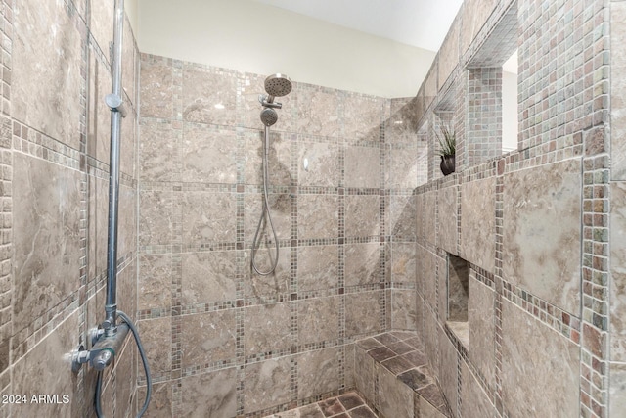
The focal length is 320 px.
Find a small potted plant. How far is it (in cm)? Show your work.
Location: (447, 149)
Endpoints: (445, 125), (447, 174)
Size in pixels = sqrt((447 - 445)^2 + (174 - 125)^2) = 49 px
Physical size ≈ 20.0 cm
Depth = focal length * physical size / size in pixels = 320 * 20.0 / 49 = 130.6 cm
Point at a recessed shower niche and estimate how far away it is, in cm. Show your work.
Location: (458, 297)
Endpoints: (457, 256), (466, 347)
Size in pixels = sqrt((466 - 457)^2 + (347 - 256)^2) = 91 px
Physical size ≈ 34.8 cm
Depth = focal length * physical size / size in pixels = 320 * 34.8 / 91 = 122.4 cm
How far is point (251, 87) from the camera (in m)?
1.47
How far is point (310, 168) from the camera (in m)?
1.58
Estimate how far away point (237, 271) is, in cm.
145.4
